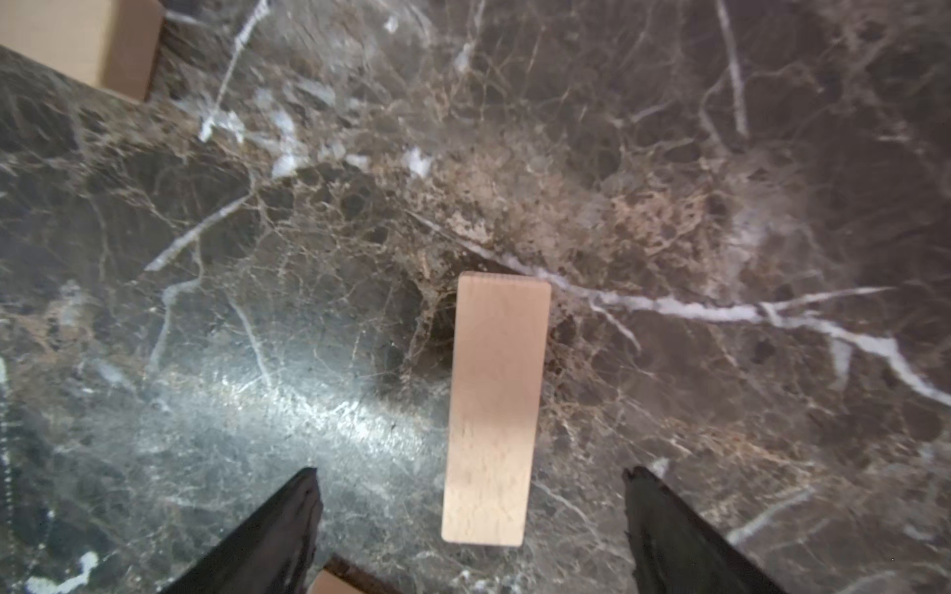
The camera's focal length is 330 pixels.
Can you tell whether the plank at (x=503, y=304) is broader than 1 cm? Yes
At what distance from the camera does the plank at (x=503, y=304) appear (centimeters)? 10.3 cm, roughly.
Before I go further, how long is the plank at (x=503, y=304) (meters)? It's about 0.090 m long.
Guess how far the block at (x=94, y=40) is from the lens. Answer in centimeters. I'd say 9.0 cm.
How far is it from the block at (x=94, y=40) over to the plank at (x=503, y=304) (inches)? About 5.2 in, straight-line.
